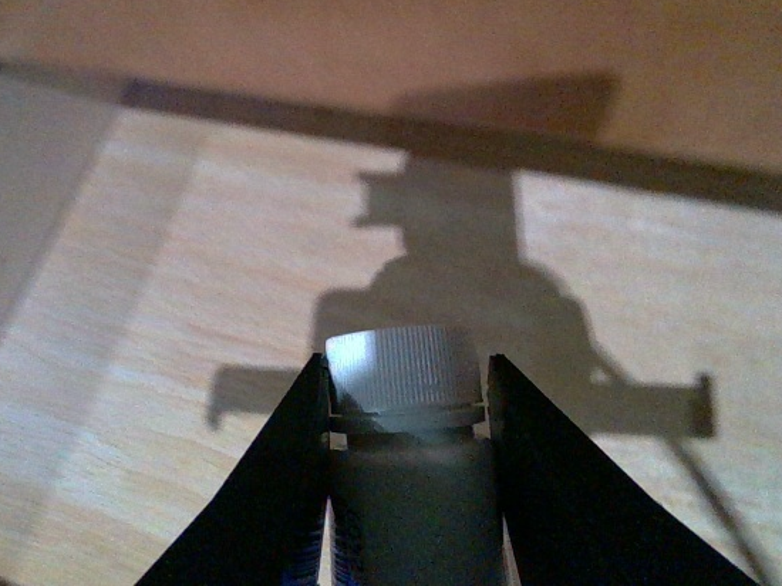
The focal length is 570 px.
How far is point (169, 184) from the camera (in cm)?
26.7
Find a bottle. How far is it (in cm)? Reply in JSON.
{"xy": [414, 507], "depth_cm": 8.1}
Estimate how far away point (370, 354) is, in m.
0.09
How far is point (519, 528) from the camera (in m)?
0.08
